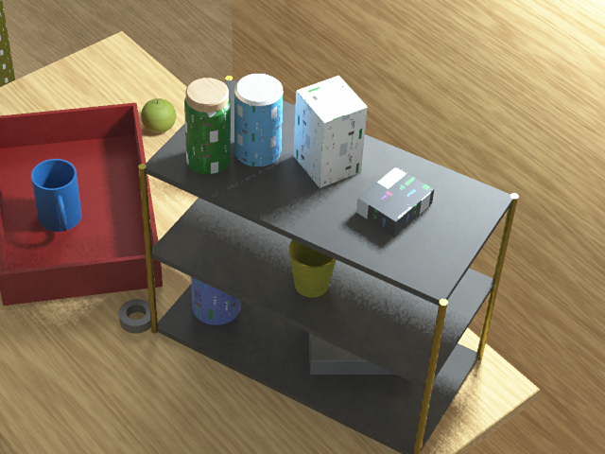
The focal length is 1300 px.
Between the box at pixel (394, 200) and point (273, 369), the one that comes first in depth is the box at pixel (394, 200).
Between the cup at pixel (310, 270) and point (289, 26), the nearer to the camera turns out to be the cup at pixel (310, 270).
From the viewpoint of this photo, point (159, 130) is 2.38 m away.
Measured point to point, the jar at pixel (207, 126) and the box at pixel (394, 200) are 0.27 m apart.
